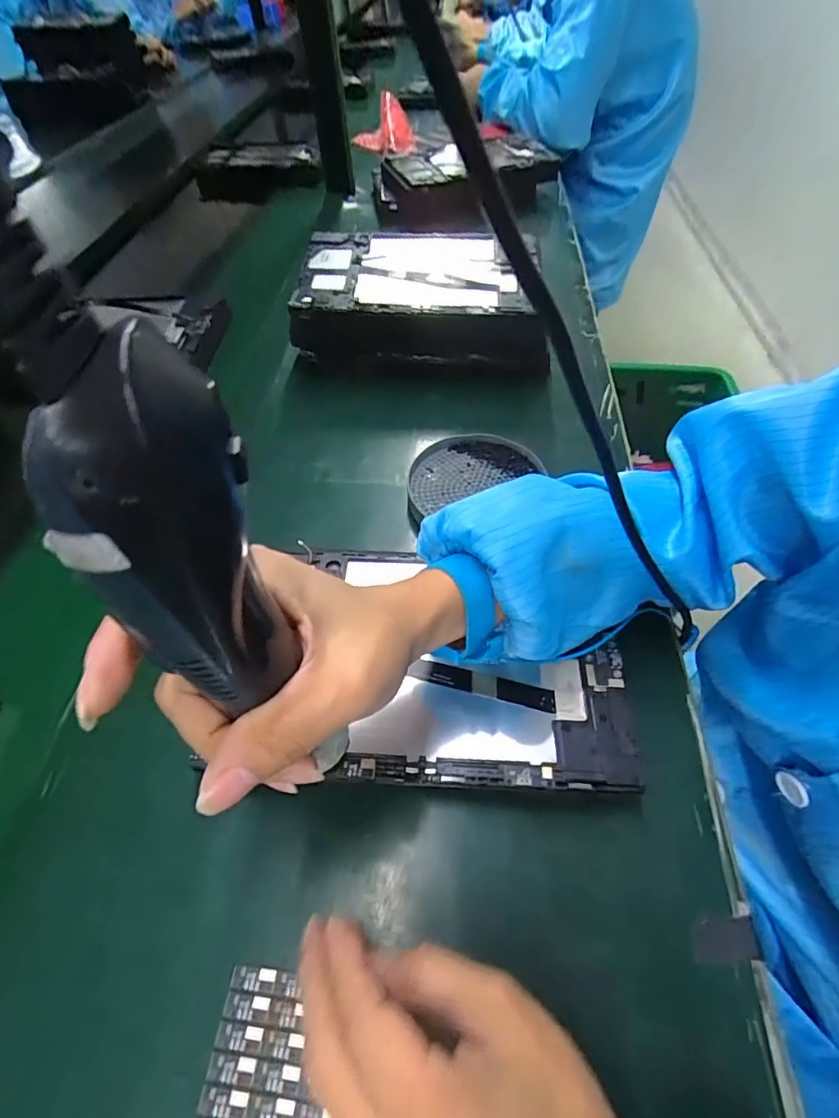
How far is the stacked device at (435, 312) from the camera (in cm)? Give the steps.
Edges: (288, 307), (543, 327)
Physical size ≈ 26.0 cm
Apparent size = √((543 - 288)² + (327 - 307)²) = 256 px
Focal length ≈ 510 px
Distance = focal length × physical size / apparent size = 510 × 26.0 / 256 = 51.8 cm
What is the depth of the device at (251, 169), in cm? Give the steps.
Edges: (196, 172), (322, 172)
Physical size ≈ 21.8 cm
Apparent size = 322 - 196 = 126 px
Distance = focal length × physical size / apparent size = 510 × 21.8 / 126 = 88.2 cm
